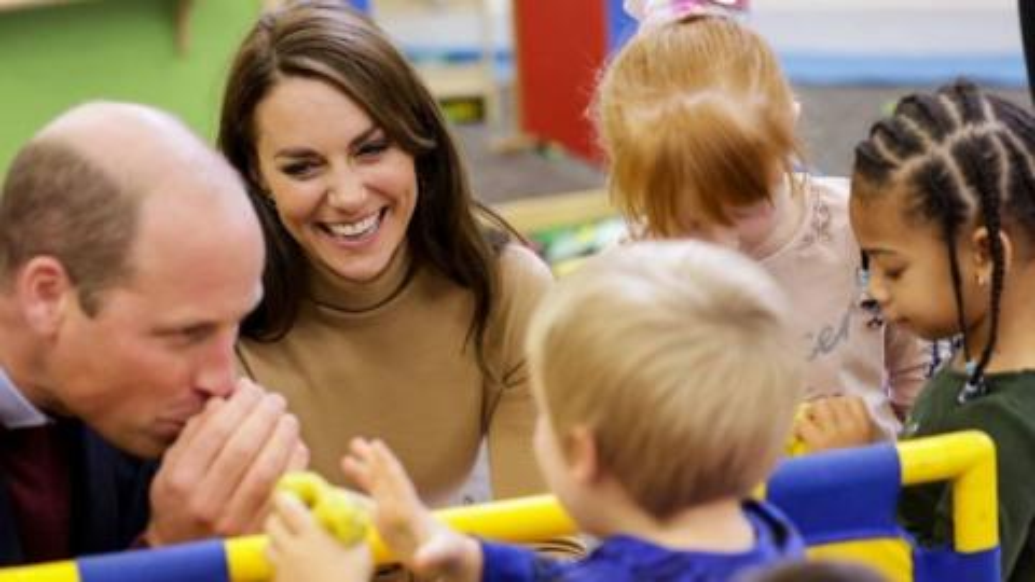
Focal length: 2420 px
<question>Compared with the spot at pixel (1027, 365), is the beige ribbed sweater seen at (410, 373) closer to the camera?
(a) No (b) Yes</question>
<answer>a</answer>
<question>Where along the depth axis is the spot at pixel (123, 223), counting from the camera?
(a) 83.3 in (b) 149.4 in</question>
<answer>a</answer>
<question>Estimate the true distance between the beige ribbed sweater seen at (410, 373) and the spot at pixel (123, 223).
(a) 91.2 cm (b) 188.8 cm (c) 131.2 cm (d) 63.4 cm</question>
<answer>d</answer>
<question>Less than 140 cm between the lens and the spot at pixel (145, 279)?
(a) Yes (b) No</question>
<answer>b</answer>
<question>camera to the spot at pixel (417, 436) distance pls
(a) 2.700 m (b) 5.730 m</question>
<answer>a</answer>
